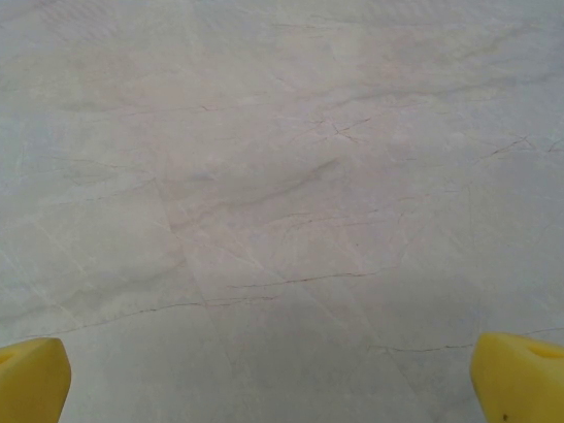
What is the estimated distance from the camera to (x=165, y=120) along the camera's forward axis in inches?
10.04

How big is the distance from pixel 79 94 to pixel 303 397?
9.94 inches

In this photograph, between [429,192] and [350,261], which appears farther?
[429,192]

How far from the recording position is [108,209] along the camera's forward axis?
0.212 metres

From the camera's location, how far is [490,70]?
261 mm

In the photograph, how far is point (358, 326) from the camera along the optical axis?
164 millimetres

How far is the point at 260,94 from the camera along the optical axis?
0.263 metres

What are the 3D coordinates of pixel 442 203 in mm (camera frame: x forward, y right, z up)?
(199, 78, 4)

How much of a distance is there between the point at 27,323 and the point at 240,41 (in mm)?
238

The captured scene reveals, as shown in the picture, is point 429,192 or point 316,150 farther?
point 316,150

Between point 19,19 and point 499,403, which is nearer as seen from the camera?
point 499,403

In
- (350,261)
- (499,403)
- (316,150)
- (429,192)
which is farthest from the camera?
(316,150)

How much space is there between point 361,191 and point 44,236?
165 millimetres

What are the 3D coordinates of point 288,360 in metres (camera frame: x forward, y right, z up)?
(0.158, 0.002, -0.058)

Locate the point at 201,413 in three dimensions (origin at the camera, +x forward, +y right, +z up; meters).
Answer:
(0.148, -0.030, -0.074)

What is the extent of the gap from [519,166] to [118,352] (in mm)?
210

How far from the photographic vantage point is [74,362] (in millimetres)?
162

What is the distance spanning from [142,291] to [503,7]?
1.056 ft

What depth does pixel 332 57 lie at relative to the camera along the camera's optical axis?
28.3cm

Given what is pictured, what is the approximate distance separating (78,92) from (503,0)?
32.6 cm

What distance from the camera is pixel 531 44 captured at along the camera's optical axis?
0.274 metres

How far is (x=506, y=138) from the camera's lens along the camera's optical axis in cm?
22.3

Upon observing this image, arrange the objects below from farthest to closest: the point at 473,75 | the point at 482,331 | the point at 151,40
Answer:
the point at 151,40, the point at 473,75, the point at 482,331
